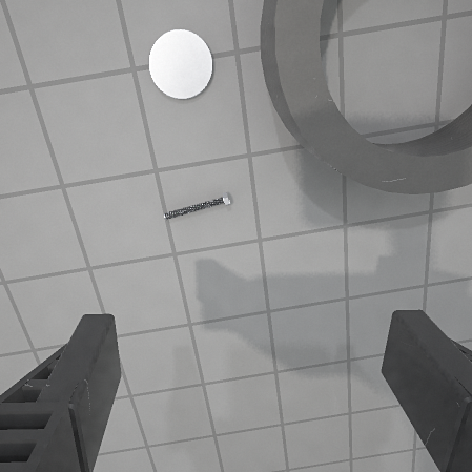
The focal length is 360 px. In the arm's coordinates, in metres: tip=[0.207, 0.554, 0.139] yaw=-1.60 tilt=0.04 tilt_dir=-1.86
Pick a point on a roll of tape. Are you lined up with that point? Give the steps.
Roll of tape: pixel (432, 156)
Spot straight below the gripper: (228, 237)
Error right in the picture ~ 0.063 m
Error up in the picture ~ 0.038 m
Picture right, in the arm's axes = (cos(yaw), sin(yaw)) = (cos(-1.60), sin(-1.60)) = (-0.029, -1.000)
Picture up, in the arm's axes = (-sin(yaw), cos(yaw)) = (1.000, -0.029)
Move = error right * picture right + error up * picture up = 0.063 * (-0.029, -1.000) + 0.038 * (1.000, -0.029) = (0.036, -0.064) m
Goal = tip + move = (0.207, 0.554) + (0.036, -0.064) = (0.243, 0.490) m
Length of the move = sqrt(0.036**2 + (-0.064)**2) = 0.073 m
Lined up (within 0.02 m)? 0.073 >= 0.02, so no
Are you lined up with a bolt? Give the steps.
Bolt: pixel (198, 207)
Spot straight below the gripper: (228, 237)
Error right in the picture ~ -0.012 m
Error up in the picture ~ 0.015 m
Picture right, in the arm's axes = (cos(yaw), sin(yaw)) = (cos(-1.60), sin(-1.60)) = (-0.029, -1.000)
Picture up, in the arm's axes = (-sin(yaw), cos(yaw)) = (1.000, -0.029)
Move = error right * picture right + error up * picture up = -0.012 * (-0.029, -1.000) + 0.015 * (1.000, -0.029) = (0.015, 0.012) m
Goal = tip + move = (0.207, 0.554) + (0.015, 0.012) = (0.222, 0.566) m
Length of the move = sqrt(0.015**2 + 0.012**2) = 0.019 m
Lined up (within 0.02 m)? 0.019 < 0.02, so yes
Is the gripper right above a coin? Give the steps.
Coin: pixel (181, 63)
Spot straight below the gripper: (228, 237)
Error right in the picture ~ -0.017 m
Error up in the picture ~ 0.066 m
Picture right, in the arm's axes = (cos(yaw), sin(yaw)) = (cos(-1.60), sin(-1.60)) = (-0.029, -1.000)
Picture up, in the arm's axes = (-sin(yaw), cos(yaw)) = (1.000, -0.029)
Move = error right * picture right + error up * picture up = -0.017 * (-0.029, -1.000) + 0.066 * (1.000, -0.029) = (0.066, 0.015) m
Goal = tip + move = (0.207, 0.554) + (0.066, 0.015) = (0.273, 0.569) m
Length of the move = sqrt(0.066**2 + 0.015**2) = 0.068 m
Lined up (within 0.02 m)? 0.068 >= 0.02, so no
